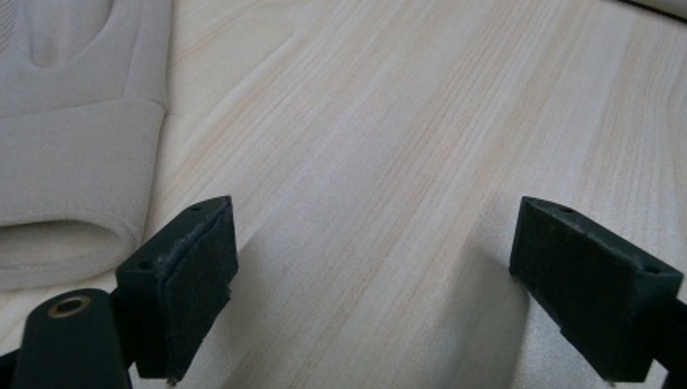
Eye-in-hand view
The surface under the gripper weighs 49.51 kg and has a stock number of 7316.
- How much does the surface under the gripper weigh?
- The surface under the gripper weighs 49.51 kg.
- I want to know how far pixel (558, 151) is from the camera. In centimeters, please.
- 12.4 centimeters
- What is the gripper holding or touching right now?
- The gripper is open and isn't holding anything.
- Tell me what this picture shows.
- Two dark gripper fingers are spread apart above a pale wood-grain surface, with a beige fabric item that looks like a glove on the left.
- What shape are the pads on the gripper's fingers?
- Rectangular blocks
